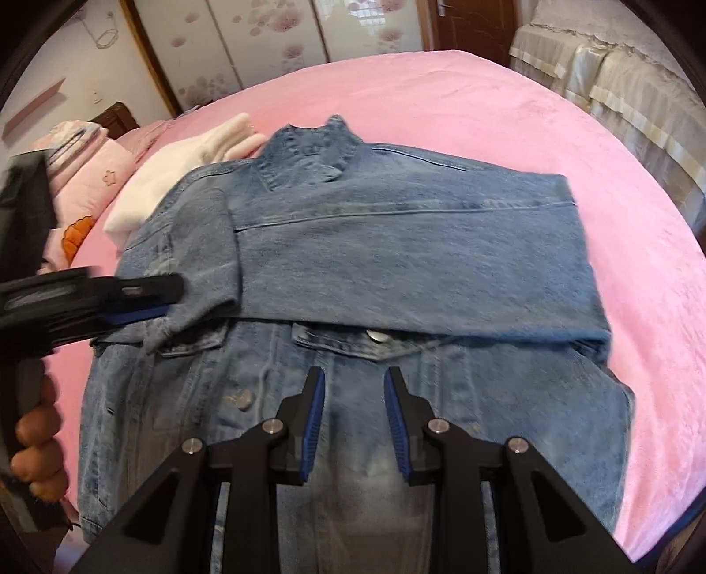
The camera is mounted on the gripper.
How far is the blue denim jacket near [397, 264] from me, looking through this camera?
(A) 22 cm
(B) 11 cm
(C) 45 cm
(A)
Which of the spot at [314, 73] and the folded white garment near [176, 176] is at the front, depth-wise?
(A) the folded white garment near [176, 176]
(B) the spot at [314, 73]
(A)
Work out whether the spot at [241, 479] or the spot at [440, 316] is the more distant one.
(A) the spot at [241, 479]
(B) the spot at [440, 316]
(B)
From this vantage point, how far off is the spot at [418, 202]?
(A) 5 cm
(B) 25 cm
(C) 12 cm
(B)
Say whether the spot at [237, 178] is located less than 70 cm from the camera that shot this.
(A) No
(B) Yes
(B)
Let me know the depth of the spot at [218, 382].
(A) 20 cm
(B) 41 cm
(C) 4 cm
(D) 9 cm
(A)
Can you tell how far the spot at [374, 457] is from the camera?
(A) 14 cm
(B) 22 cm
(A)
